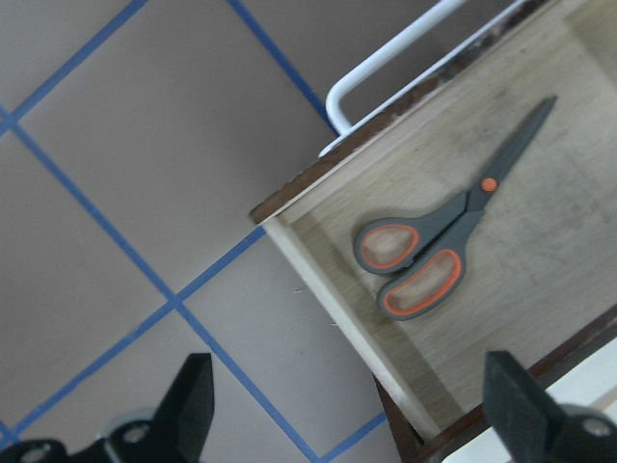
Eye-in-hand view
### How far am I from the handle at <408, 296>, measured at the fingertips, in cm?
17.0 cm.

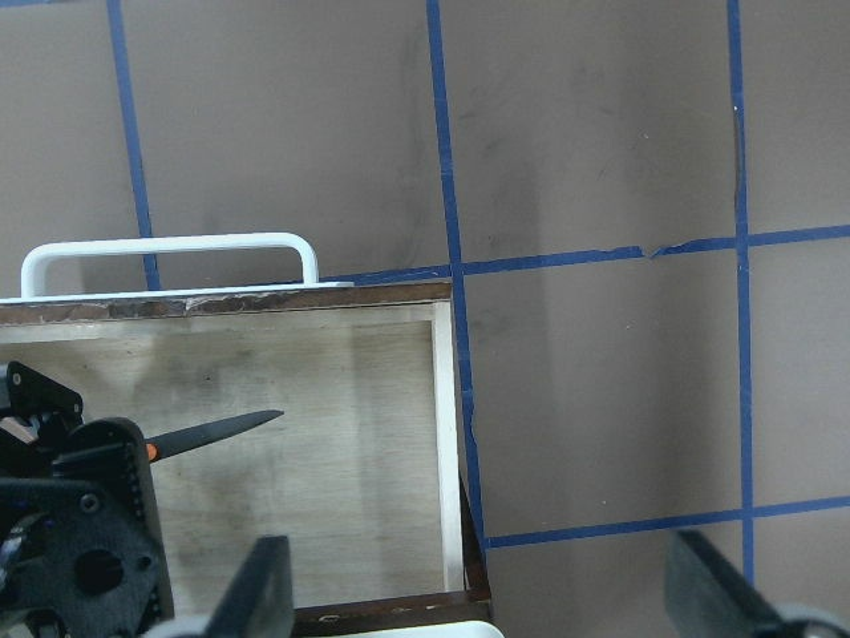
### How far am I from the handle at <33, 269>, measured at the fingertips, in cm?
31.4 cm.

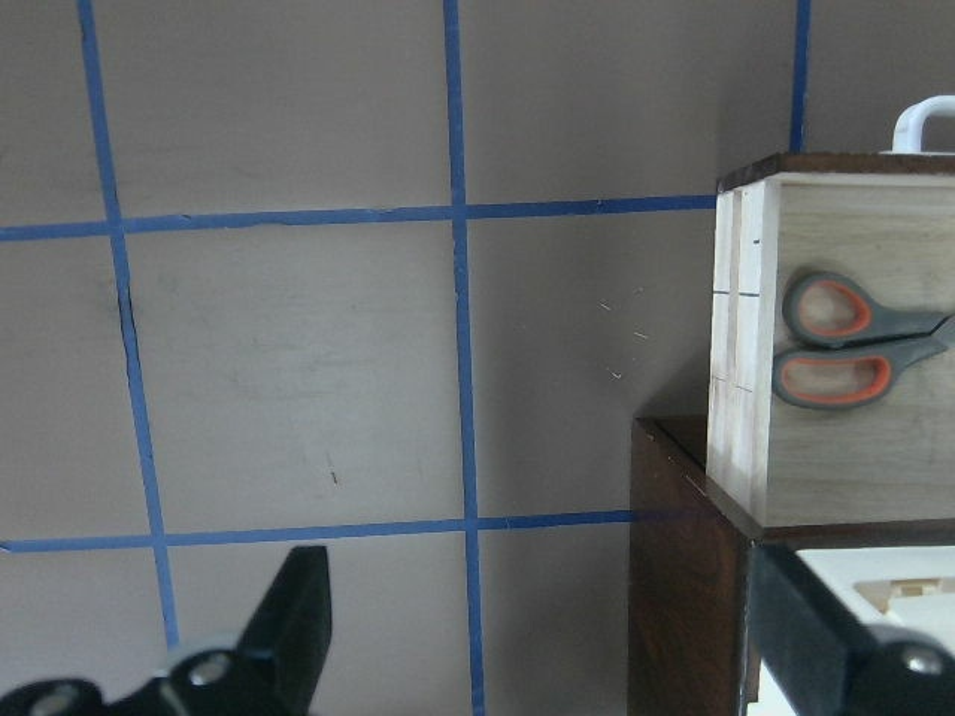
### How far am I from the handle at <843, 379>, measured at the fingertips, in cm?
30.3 cm.

